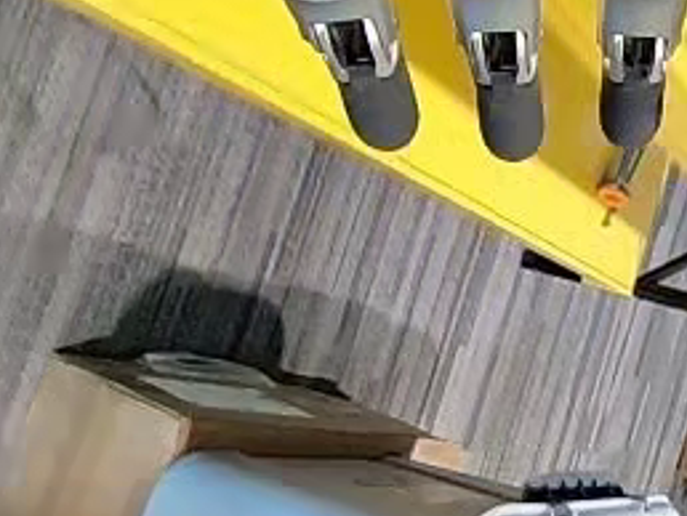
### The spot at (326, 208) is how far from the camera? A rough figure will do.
817 millimeters

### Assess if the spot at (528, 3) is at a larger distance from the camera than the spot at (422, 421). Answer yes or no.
no

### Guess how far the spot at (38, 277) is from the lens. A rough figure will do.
651 millimeters

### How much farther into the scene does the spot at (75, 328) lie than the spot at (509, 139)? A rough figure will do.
495 millimeters

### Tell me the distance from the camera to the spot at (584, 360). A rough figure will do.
1207 millimeters

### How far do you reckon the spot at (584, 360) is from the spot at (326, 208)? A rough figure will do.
573 millimeters

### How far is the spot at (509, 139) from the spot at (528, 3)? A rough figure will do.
40 millimeters

